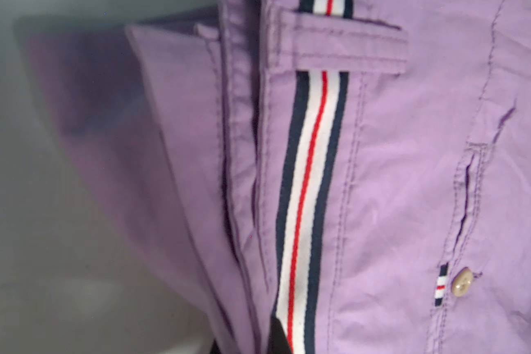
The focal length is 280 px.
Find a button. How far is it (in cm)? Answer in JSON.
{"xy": [464, 279], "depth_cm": 14.2}
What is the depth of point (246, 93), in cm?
7.3
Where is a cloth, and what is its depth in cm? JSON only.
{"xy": [330, 144], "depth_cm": 8.9}
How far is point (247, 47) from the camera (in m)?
0.072
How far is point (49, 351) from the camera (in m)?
0.079
